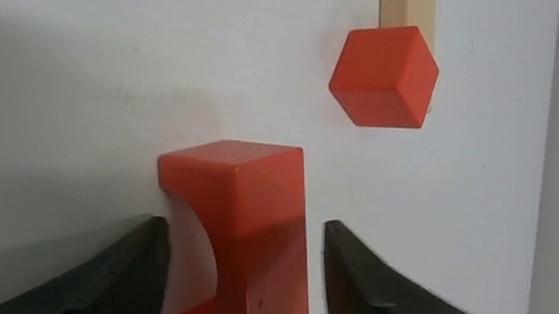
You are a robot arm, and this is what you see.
If the photo is revealed on screen with an upward wipe, which of the pale tan block located at (409, 4) or the upright red-orange arch block located at (238, 249) shows up first?
The upright red-orange arch block.
If this photo were printed on clear film and viewed from the front, would the upright red-orange arch block located at (238, 249) be on the right or left of the pale tan block located at (409, 4)?
Left.
If the arm on the image's right takes whichever of the two is further right, which does it take, the red-orange cube located at (383, 77) or the upright red-orange arch block located at (238, 249)?
The red-orange cube.
Towing the red-orange cube located at (383, 77) and the upright red-orange arch block located at (238, 249) away from the lens together, is the red-orange cube located at (383, 77) the trailing one?
No.
If the pale tan block located at (409, 4) were picked up and set down right beside the upright red-orange arch block located at (238, 249), would it have moved mostly toward the camera or away from the camera?
Toward the camera.
To protect a centred gripper from the red-orange cube located at (383, 77), on which side should a bumper pad go, right or left?
Right.
